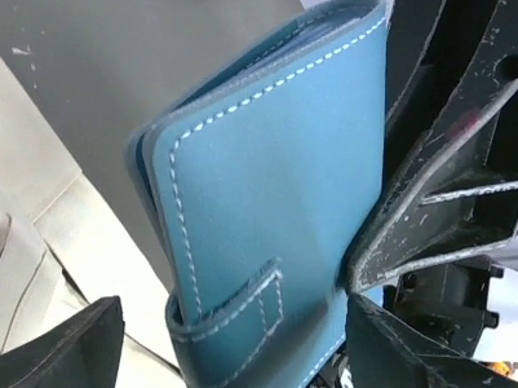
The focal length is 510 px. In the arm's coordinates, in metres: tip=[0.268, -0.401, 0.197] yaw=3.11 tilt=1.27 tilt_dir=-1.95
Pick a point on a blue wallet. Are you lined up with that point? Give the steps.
Blue wallet: at (257, 172)
Spot straight below the gripper: (232, 309)
Offset right in the image ≈ -0.035 m, ignoring height (the point only appears right of the landing spot because of the viewpoint)
Offset up in the image ≈ 0.021 m
Image right, in the arm's axes = (cos(yaw), sin(yaw)) = (cos(3.11), sin(3.11)) = (-1.000, 0.032)
Image up, in the arm's axes = (-sin(yaw), cos(yaw)) = (-0.032, -1.000)
Move = offset right * image right + offset up * image up = -0.035 * (-1.000, 0.032) + 0.021 * (-0.032, -1.000) = (0.034, -0.022) m
Target = tip + move = (0.268, -0.401) + (0.034, -0.022) = (0.302, -0.423) m
Length of the move = sqrt(0.034^2 + (-0.022)^2) = 0.040 m
Lined up (within 0.02 m)? 0.040 >= 0.02, so no
